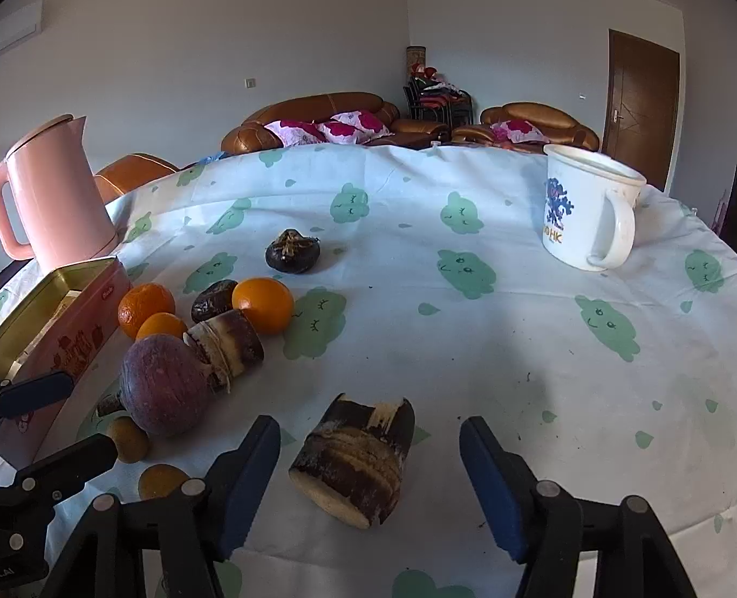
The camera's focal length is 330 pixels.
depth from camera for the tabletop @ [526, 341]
0.185 meters

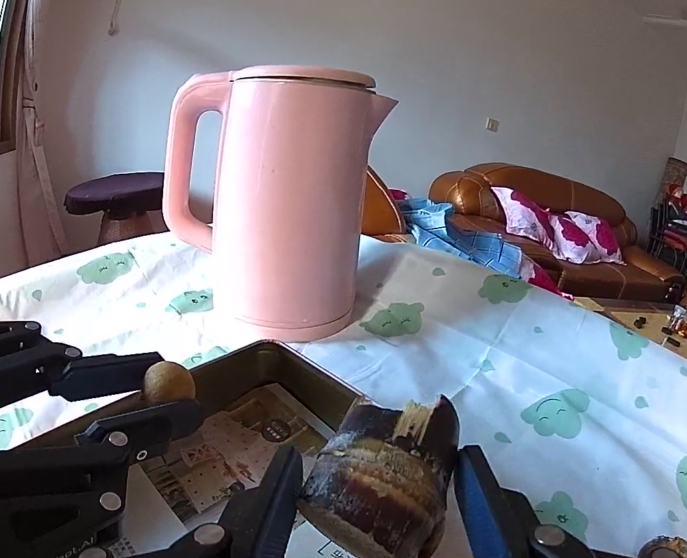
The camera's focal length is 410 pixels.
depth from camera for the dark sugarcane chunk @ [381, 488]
0.089 meters

